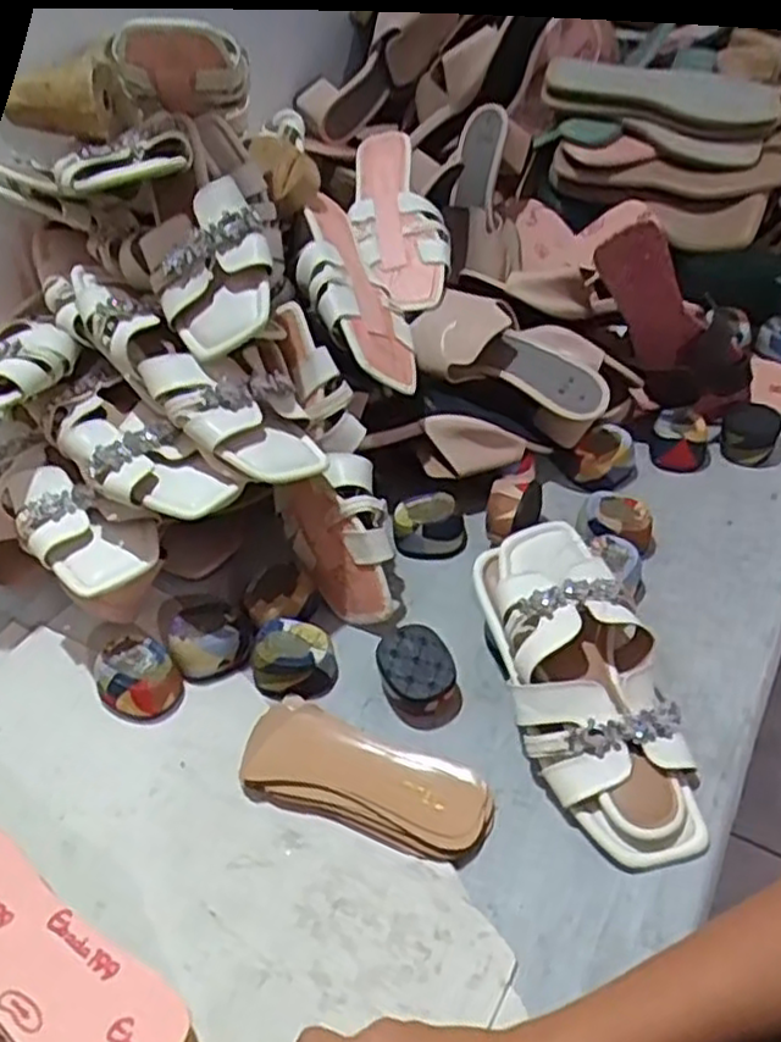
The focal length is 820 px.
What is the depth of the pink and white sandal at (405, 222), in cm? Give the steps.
Opposite edges: (362, 142), (433, 308)
True size ≈ 17.4 cm
Size in pixels = √((433 − 362)² + (308 − 142)²) = 181 px
Depth = focal length × true size ÷ size in pixels = 820 × 17.4 ÷ 181 = 78.8 cm
